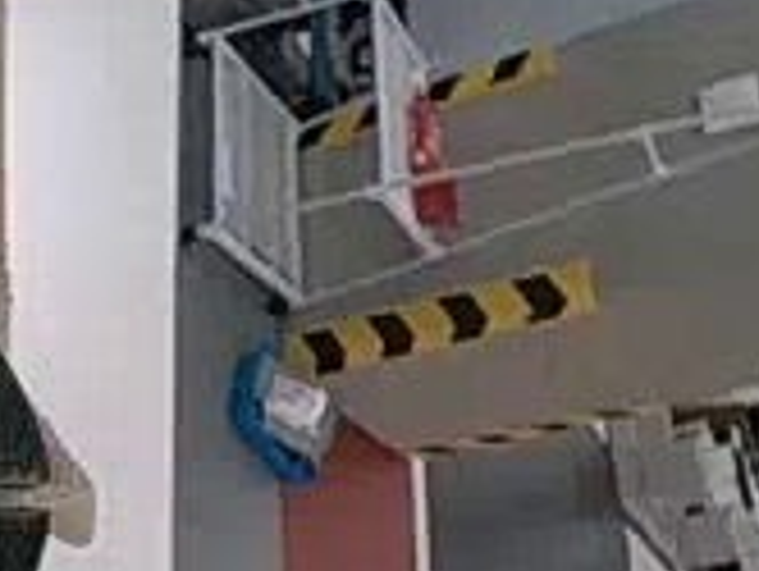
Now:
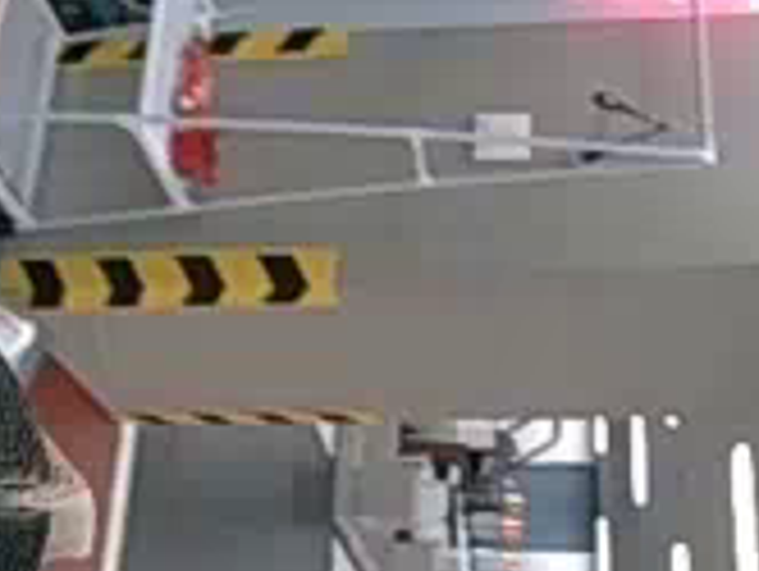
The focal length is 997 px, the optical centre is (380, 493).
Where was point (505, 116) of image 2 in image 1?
[730, 82]
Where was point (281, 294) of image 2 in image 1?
[541, 313]
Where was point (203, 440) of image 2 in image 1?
[484, 457]
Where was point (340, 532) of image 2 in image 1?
[630, 518]
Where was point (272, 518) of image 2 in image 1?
[561, 518]
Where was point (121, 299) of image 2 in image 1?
[394, 349]
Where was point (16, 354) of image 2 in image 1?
[313, 419]
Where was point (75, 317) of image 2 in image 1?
[356, 375]
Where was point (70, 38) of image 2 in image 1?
[305, 126]
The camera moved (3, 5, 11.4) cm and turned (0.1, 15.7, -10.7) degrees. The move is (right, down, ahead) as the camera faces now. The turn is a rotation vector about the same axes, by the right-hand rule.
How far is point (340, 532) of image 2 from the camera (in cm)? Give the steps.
Match in image 1: (630, 518)
Lens distortion: small
Without the rotation = (630, 518) rotated by (-0.1, -15.7, 10.7) degrees = (344, 539)
Shift in y = 539 - 532 = 7 px, too small to triangulate
Depth: about 694.0 cm
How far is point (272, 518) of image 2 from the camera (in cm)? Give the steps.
Match in image 1: (561, 518)
Lens distortion: small
Without the rotation = (561, 518) rotated by (-0.1, -15.7, 10.7) degrees = (279, 527)
Shift in y = 527 - 518 = 9 px, too small to triangulate
Depth: about 510.7 cm
